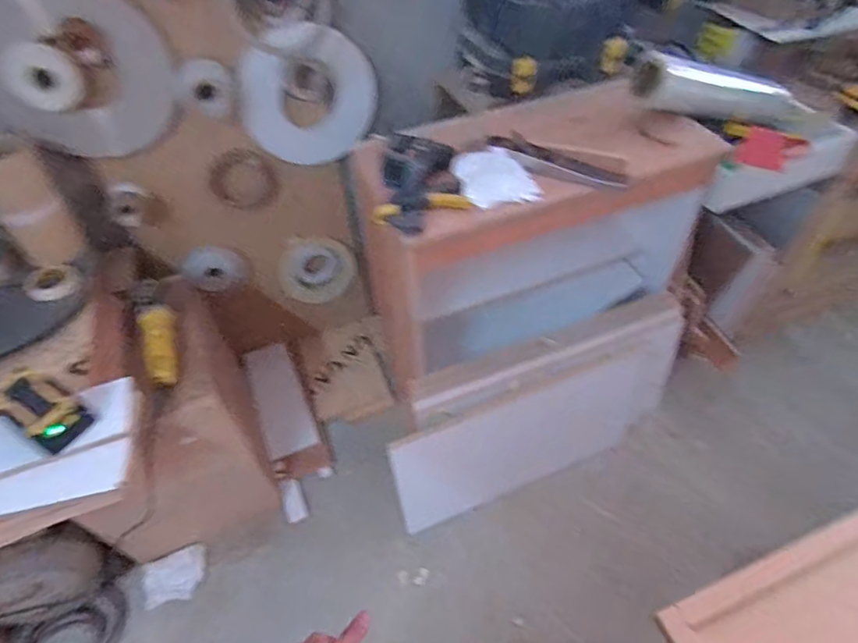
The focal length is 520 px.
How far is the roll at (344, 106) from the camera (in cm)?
143.4
